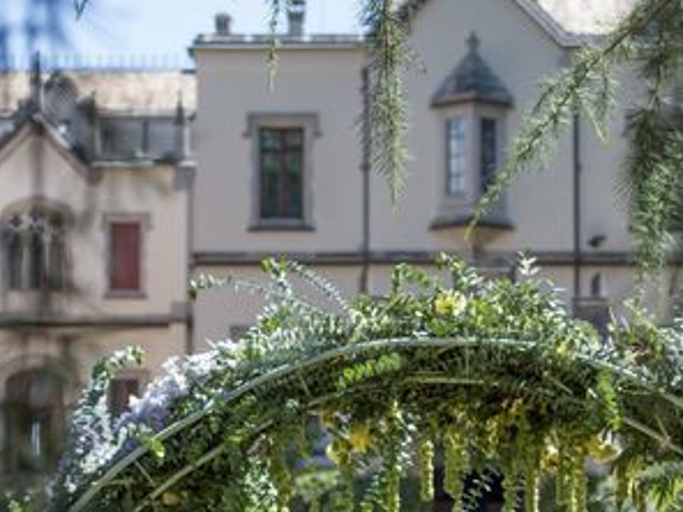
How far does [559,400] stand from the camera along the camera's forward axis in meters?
5.82

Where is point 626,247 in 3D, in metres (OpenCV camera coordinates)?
(0.57, -0.02, 3.68)

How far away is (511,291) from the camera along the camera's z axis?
5.85m

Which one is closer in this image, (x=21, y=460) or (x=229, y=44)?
(x=21, y=460)

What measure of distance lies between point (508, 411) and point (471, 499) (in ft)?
1.03

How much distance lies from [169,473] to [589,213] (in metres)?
28.1

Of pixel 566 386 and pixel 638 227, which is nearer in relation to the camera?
pixel 638 227

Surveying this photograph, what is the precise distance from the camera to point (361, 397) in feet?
19.4

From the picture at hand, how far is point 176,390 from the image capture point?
5.77 m

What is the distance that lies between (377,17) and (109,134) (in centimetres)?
167

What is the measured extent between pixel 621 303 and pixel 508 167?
0.49 m

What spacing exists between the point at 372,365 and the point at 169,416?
0.66 m

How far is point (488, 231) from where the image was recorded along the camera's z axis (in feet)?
112

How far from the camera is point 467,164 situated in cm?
3532

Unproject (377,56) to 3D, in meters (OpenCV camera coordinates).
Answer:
(0.07, -0.36, 3.38)

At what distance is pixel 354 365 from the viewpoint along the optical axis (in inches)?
227

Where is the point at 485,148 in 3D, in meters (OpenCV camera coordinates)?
(2.76, -2.05, 35.26)

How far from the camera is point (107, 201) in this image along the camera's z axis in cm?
161

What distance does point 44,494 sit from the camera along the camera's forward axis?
6.97 ft

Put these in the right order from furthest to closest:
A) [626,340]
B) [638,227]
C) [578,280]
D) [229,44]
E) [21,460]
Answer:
[229,44] → [578,280] → [626,340] → [638,227] → [21,460]

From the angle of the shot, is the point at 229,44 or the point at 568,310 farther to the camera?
the point at 229,44

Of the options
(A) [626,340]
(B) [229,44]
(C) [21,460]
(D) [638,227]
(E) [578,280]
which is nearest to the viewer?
(C) [21,460]

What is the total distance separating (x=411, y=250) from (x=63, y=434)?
34.7 m
